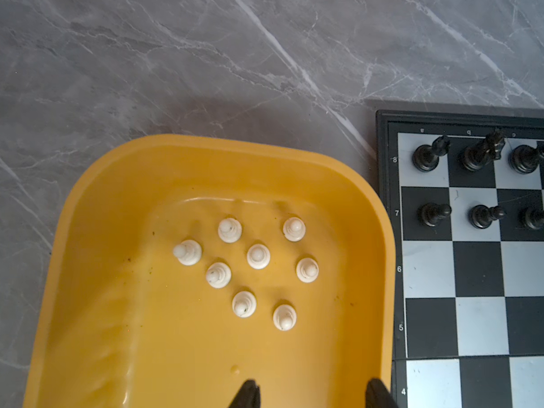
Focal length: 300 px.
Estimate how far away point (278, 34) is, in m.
0.235
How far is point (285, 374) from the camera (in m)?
0.202
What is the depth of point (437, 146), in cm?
18.9
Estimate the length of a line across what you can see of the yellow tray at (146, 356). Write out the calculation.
Physical span ≈ 16.3 cm
Edge pixels: (41, 311), (391, 346)
Span in pixels = √((391 − 41)² + (346 − 311)²) = 352 px
